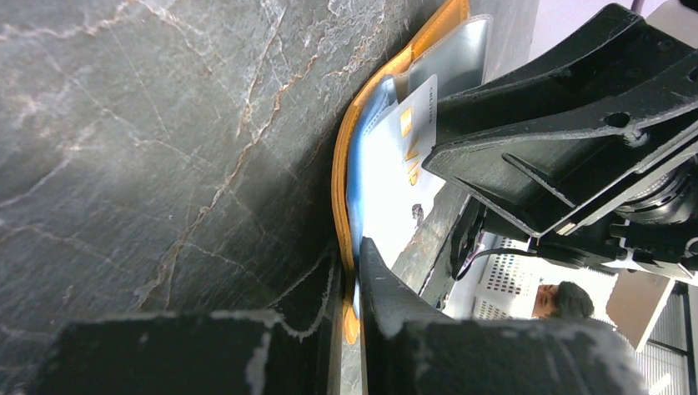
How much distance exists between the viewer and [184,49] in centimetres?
7.4

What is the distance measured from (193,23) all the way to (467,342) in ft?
0.253

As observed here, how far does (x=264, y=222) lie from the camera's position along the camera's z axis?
110mm

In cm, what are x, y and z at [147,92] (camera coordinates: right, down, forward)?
(-3.9, -2.0, 6.9)

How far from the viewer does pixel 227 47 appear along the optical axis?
0.082m

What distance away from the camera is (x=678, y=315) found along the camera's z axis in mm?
3043

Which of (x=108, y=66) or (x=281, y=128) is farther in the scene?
(x=281, y=128)

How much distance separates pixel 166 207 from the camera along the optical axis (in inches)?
3.13

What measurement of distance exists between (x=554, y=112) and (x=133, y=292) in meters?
0.201

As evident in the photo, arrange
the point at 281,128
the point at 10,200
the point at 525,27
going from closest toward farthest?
the point at 10,200 < the point at 281,128 < the point at 525,27

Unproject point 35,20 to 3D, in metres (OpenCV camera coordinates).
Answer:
(-0.046, -0.026, 0.053)

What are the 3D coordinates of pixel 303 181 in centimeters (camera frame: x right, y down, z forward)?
(-1.5, -0.5, 12.1)

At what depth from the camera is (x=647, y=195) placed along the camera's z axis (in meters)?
0.195

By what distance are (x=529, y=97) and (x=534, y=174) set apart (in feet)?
0.143

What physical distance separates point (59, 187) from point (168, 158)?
0.066 feet

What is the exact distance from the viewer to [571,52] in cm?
17.5

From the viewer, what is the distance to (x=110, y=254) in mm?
71

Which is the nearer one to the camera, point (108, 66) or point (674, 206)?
point (108, 66)

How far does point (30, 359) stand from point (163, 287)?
25mm

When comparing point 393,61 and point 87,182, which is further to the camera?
point 393,61

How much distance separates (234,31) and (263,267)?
0.068m

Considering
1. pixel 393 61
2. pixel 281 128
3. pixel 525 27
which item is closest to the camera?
pixel 281 128

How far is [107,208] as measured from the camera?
69 millimetres
